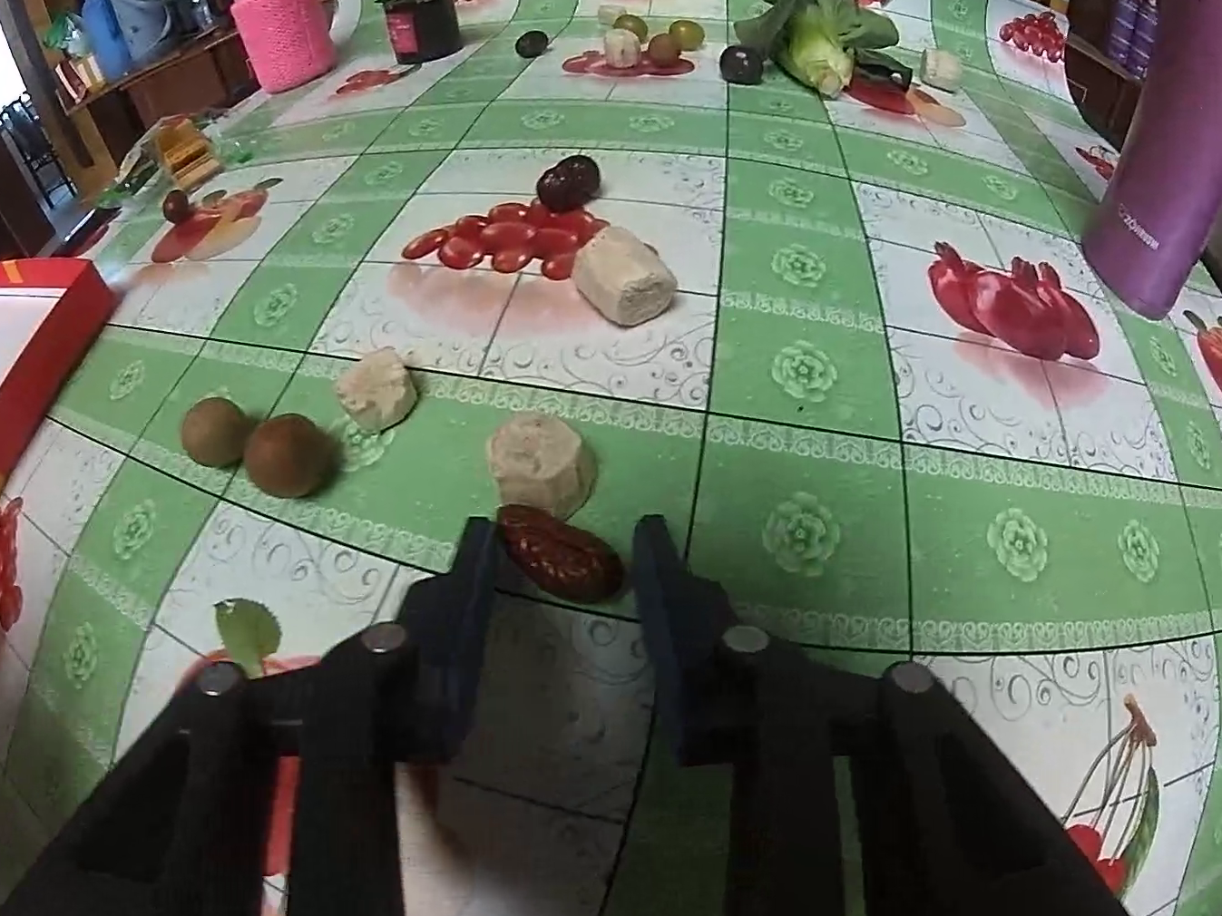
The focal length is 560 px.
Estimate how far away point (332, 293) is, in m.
0.198
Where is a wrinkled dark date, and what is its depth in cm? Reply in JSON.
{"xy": [559, 556], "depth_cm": 11.7}
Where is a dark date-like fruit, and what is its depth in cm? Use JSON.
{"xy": [740, 64], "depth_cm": 28.0}
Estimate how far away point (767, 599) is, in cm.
11.5
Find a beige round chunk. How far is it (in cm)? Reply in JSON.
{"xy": [539, 462], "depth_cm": 13.0}
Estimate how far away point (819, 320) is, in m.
0.165
